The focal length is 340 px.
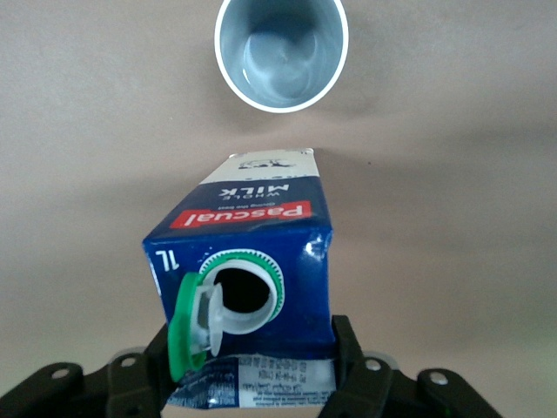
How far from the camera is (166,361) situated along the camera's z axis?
4.96 inches

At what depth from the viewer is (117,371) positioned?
0.354ft

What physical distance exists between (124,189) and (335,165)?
0.684 feet

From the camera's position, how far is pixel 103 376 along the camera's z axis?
114mm

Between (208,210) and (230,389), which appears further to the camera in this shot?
(208,210)

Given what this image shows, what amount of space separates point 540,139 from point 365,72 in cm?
17.2

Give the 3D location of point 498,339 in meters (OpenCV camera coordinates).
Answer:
(0.241, 0.141, 0.372)

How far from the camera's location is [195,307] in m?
0.111

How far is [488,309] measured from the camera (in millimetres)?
360

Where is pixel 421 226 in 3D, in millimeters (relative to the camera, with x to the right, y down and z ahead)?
(139, 14, 333)

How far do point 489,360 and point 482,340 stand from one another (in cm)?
2.9

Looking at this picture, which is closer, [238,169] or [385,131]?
[238,169]

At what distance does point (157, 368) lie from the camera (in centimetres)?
12.0

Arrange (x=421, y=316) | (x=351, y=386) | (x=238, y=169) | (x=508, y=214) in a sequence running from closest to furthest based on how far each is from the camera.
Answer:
(x=351, y=386) < (x=238, y=169) < (x=508, y=214) < (x=421, y=316)

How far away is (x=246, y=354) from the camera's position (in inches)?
5.23

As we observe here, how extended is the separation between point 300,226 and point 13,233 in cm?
37.4

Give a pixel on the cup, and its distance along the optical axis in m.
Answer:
[282, 53], 0.285 m

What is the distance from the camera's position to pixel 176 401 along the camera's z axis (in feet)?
0.430

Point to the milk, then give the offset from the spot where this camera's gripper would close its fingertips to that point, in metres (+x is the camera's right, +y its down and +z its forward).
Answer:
(253,235), offset (0.000, -0.054, -0.043)
